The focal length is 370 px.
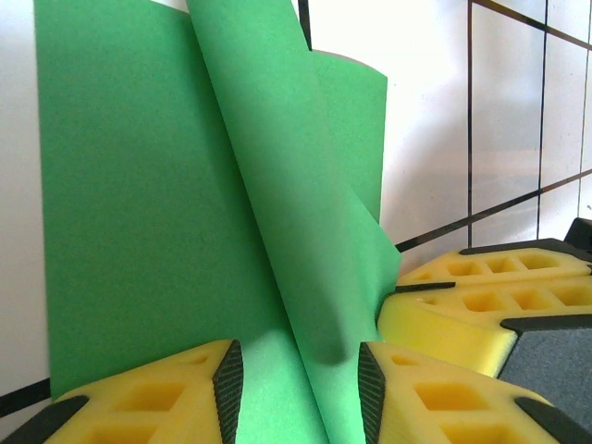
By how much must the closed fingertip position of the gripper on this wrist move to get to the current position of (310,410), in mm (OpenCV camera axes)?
(4, 25, 23)

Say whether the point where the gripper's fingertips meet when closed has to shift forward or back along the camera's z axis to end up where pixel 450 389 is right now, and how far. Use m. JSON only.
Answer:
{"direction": "back", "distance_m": 0.024}

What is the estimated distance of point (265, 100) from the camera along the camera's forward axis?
0.257 feet

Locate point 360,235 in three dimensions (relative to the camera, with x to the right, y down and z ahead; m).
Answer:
(0.021, 0.004, 0.118)

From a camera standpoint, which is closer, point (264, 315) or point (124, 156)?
point (124, 156)

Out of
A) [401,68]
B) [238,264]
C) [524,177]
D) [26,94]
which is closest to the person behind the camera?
[26,94]

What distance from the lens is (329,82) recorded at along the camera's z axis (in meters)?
0.108

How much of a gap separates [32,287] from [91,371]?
0.069 feet

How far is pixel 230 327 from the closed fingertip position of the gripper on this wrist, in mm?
19

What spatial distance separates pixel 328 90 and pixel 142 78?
54 mm

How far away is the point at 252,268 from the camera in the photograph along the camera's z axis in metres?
0.097

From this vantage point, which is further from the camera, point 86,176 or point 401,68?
point 401,68

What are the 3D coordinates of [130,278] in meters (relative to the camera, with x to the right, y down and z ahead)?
(-0.035, 0.012, 0.077)

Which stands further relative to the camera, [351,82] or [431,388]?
[351,82]

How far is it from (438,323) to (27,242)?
0.335ft

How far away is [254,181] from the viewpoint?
8.4 centimetres

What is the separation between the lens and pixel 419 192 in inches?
5.75

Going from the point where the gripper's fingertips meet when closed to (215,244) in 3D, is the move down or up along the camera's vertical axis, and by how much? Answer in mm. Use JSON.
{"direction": "up", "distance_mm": 29}

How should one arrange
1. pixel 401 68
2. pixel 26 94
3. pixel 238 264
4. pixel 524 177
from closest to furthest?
pixel 26 94 < pixel 238 264 < pixel 401 68 < pixel 524 177

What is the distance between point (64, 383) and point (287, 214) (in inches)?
2.25

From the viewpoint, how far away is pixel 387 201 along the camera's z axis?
0.436 feet

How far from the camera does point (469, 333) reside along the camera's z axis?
99 mm

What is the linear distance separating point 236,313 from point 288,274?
0.017 m

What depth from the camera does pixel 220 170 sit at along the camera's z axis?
0.089m

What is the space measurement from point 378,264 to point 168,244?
7.2cm

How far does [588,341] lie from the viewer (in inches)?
3.59

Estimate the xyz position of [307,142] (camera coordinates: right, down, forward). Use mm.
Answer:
(3, -19, 85)
